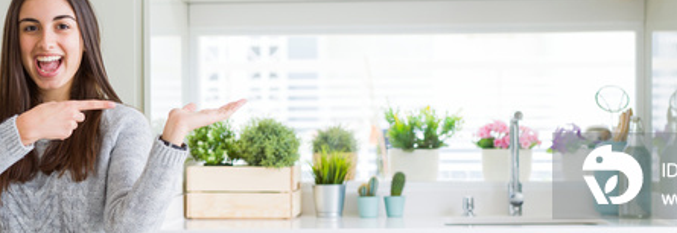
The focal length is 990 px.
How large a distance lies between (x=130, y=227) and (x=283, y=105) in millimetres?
1703

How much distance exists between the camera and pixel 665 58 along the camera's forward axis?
276 cm

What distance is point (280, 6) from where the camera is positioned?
3.12 meters

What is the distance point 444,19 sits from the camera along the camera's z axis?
10.3 feet

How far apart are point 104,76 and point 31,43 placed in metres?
0.13

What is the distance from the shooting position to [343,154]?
9.79ft

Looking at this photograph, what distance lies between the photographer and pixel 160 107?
2678 millimetres

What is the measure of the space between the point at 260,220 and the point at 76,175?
1136 millimetres

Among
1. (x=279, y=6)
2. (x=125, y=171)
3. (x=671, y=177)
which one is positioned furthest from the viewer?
(x=279, y=6)

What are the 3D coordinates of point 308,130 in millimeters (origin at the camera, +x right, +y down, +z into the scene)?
(-97, 44, 3174)

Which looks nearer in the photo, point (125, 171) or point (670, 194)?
point (125, 171)

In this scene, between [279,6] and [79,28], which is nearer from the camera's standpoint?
[79,28]

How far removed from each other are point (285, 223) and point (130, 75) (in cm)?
56

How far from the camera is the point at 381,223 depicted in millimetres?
2713

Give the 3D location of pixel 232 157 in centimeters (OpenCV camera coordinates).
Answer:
(-30, 12, 278)

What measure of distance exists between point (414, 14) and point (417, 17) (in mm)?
14

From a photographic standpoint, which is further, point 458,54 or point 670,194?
point 458,54

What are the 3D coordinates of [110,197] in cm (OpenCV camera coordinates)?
(-37, 13, 159)

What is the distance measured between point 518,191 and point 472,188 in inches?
6.6

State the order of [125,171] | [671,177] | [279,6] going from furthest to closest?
[279,6]
[671,177]
[125,171]

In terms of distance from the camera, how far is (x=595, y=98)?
3105 millimetres

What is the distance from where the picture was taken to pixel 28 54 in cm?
168

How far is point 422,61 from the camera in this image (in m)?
3.17
